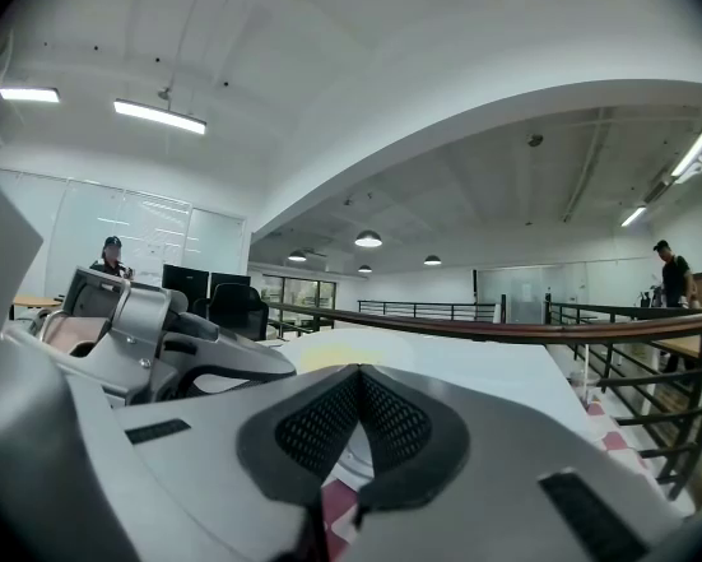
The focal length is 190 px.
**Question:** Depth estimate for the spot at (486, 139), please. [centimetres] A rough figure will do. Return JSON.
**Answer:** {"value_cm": 205}

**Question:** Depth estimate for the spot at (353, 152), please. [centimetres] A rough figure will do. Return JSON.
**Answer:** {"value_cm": 145}

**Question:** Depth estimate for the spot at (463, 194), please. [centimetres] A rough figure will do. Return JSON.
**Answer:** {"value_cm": 354}

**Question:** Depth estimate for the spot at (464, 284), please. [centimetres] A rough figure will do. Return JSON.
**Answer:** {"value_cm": 530}

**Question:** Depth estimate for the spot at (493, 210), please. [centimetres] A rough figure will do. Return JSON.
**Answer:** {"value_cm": 390}

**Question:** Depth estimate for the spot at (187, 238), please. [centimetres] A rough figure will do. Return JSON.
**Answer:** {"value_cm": 256}

